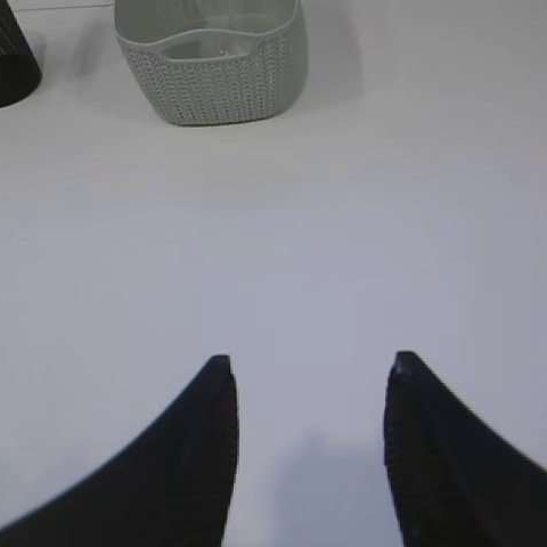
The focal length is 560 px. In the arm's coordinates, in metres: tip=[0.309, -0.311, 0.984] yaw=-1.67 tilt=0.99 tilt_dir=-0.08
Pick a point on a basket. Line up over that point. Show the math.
Basket: pixel (214, 86)
Where the gripper would land: (313, 514)
Error right in the picture ≈ -0.077 m
Error up in the picture ≈ 0.322 m
Picture right, in the arm's axes = (cos(yaw), sin(yaw)) = (cos(-1.67), sin(-1.67)) = (-0.099, -0.995)
Picture up, in the arm's axes = (-sin(yaw), cos(yaw)) = (0.995, -0.099)
Move = error right × picture right + error up × picture up = -0.077 × (-0.099, -0.995) + 0.322 × (0.995, -0.099) = (0.328, 0.045) m
Target = tip + move = (0.309, -0.311) + (0.328, 0.045) = (0.637, -0.266) m
Distance to move = √(0.328² + 0.045²) = 0.331 m
Lined up before the move (within 0.02 m)? 0.331 ≥ 0.02, so no
